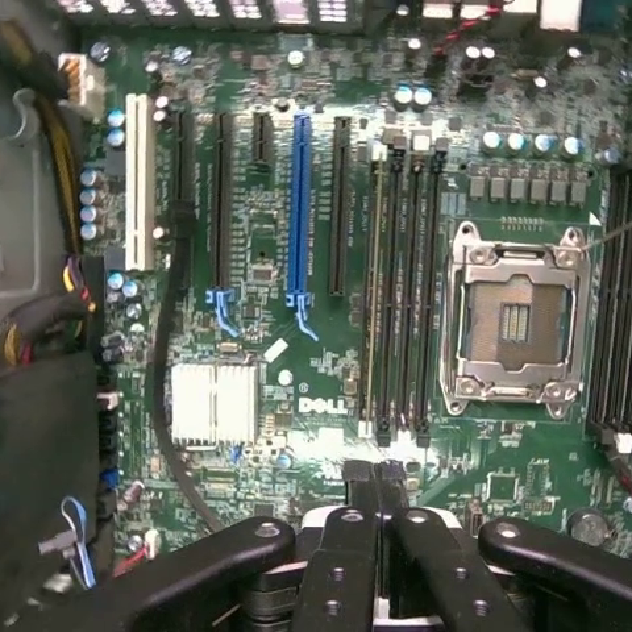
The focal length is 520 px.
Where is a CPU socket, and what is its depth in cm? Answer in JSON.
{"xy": [518, 296], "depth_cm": 27.5}
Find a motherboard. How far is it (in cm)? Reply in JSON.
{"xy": [412, 292], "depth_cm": 27.3}
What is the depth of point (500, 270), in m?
0.271
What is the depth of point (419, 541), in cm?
9.9
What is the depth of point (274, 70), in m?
0.266
